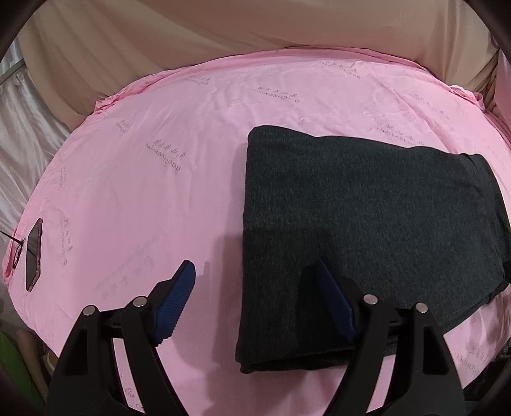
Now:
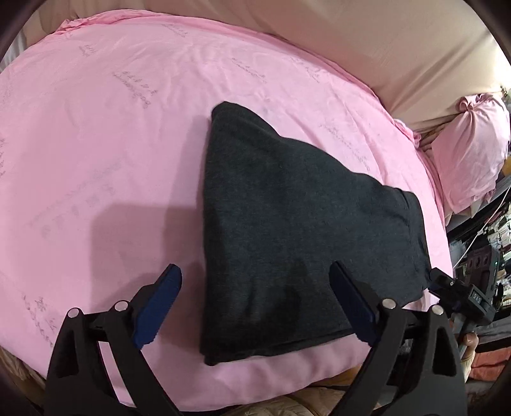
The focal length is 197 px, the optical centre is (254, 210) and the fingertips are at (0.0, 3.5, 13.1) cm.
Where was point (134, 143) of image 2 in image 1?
[169, 217]
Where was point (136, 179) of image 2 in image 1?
[171, 249]
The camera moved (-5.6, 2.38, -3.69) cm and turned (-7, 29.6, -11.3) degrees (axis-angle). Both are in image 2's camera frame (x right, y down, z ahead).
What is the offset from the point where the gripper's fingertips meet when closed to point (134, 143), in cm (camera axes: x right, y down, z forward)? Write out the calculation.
In image 1: (169, 217)
Lens distortion: too large to triangulate
Depth ≈ 16.4 cm
Right of the camera ≈ -12.3 cm
Down from the camera ≈ -6.7 cm
From the fingertips = (right, down, depth) - fingertips = (-12.3, -6.7, 16.4) - (0.0, 3.5, 13.1) = (-12.3, -10.2, 3.3) cm
Between the fingers? no
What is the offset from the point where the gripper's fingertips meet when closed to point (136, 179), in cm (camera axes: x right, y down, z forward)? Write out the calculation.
In image 1: (171, 249)
Lens distortion: large, but it mostly cancels out here
Corrected for the turn = (171, 249) rotated by (7, -29.6, 11.3) degrees = (-7, 199)
Parallax in x = -7 - 136 = -143 px
Pixels from centre = -7 - 254 = -261 px
Depth = (focal length × move right - pixels from centre × move ahead) / parallax = (197 × (-5.6) - (-261) × (-3.69)) / (-143) = (-1103.2 - 963.09) / (-143) = -2066.29 / (-143) = 14.4 cm
Right of the camera ≈ -10.1 cm
Down from the camera ≈ -2.6 cm
From the fingertips = (right, down, depth) - fingertips = (-10.1, -2.6, 14.4) - (0.0, 3.5, 13.1) = (-10.1, -6.1, 1.3) cm
Between the fingers? no
